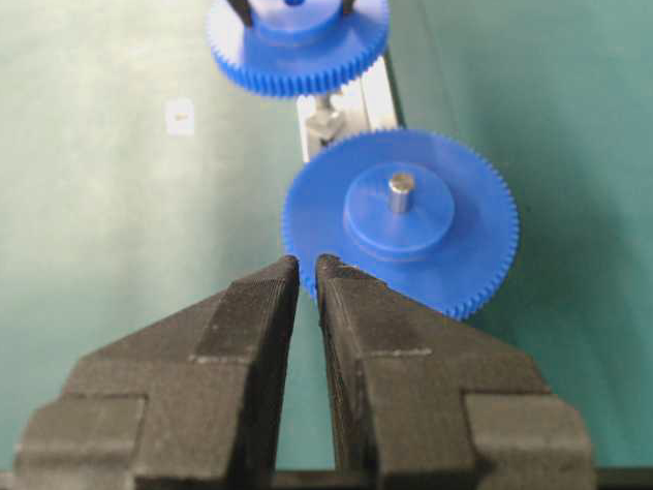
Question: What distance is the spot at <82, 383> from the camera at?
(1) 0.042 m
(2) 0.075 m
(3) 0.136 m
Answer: 2

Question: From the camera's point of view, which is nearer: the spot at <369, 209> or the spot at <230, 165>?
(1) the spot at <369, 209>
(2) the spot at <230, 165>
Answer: 1

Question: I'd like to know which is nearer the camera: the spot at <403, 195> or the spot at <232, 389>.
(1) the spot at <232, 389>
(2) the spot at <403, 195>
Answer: 1

